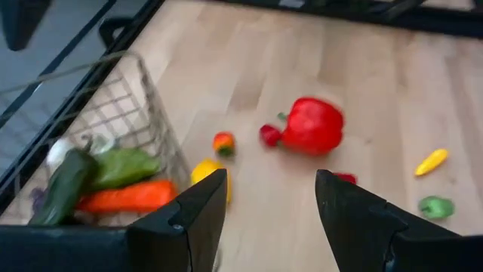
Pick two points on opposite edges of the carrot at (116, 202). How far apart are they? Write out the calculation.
Actual span ≈ 11.5 cm
Edges: (80, 210), (175, 191)
Span in pixels = √((175 − 80)² + (210 − 191)²) = 97 px
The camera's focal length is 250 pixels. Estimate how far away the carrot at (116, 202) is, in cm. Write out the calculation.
Depth = focal length × actual span / span in pixels = 250 × 11.5 / 97 = 29.6 cm
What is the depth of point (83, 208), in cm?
28.9
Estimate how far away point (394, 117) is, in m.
0.399
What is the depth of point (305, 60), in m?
0.466
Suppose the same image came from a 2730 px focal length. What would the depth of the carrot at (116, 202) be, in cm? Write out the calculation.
Depth = focal length × actual span / span in pixels = 2730 × 11.5 / 97 = 323.7 cm
